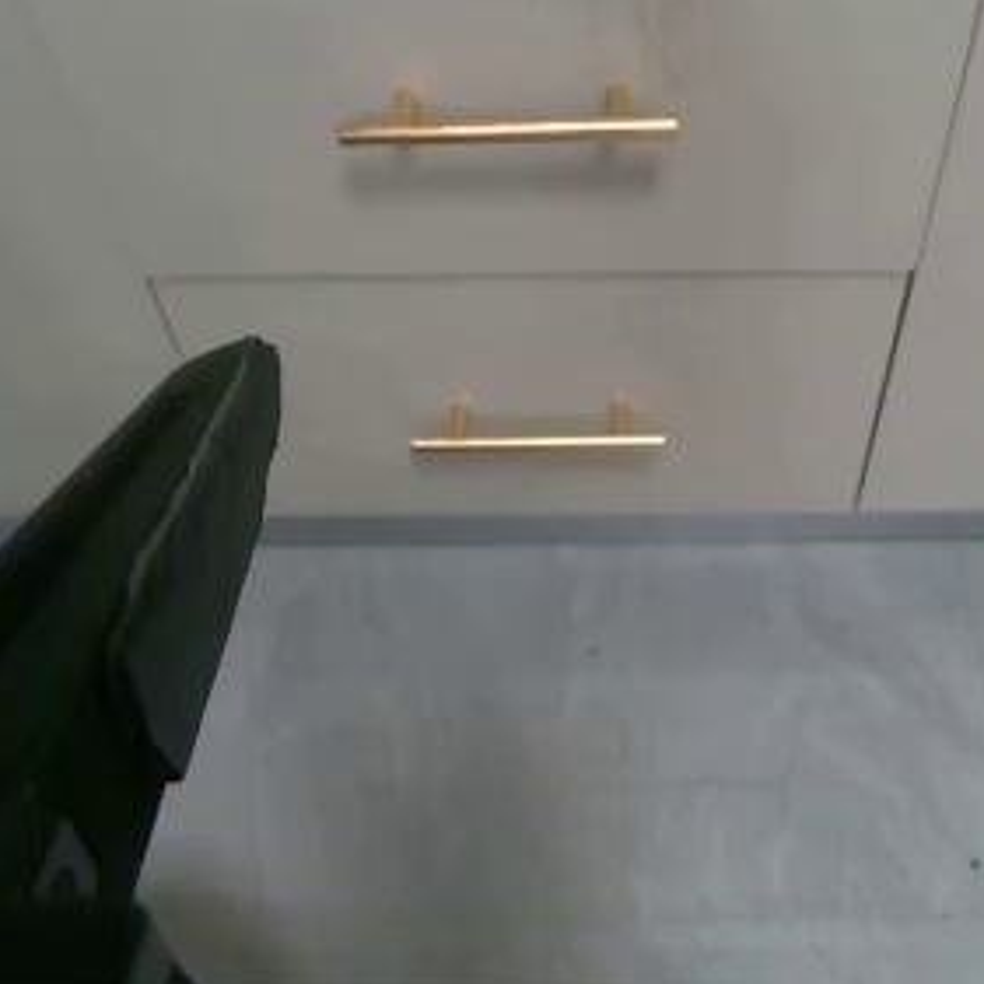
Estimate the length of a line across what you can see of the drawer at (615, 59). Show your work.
Actual size ~ 41.0 cm
Edge pixels: (62, 62), (965, 58)
Size in pixels = sqrt((965 - 62)**2 + (62 - 58)**2) = 903 px
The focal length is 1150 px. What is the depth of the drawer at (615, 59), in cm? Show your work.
Distance from the camera = focal length * actual size / size in pixels = 1150 * 41.0 / 903 = 52.2 cm
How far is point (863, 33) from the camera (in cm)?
51.6
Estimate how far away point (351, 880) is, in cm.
69.1
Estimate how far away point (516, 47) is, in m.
0.514
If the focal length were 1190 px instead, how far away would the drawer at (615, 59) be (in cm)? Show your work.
Distance from the camera = focal length * actual size / size in pixels = 1190 * 41.0 / 903 = 54.0 cm
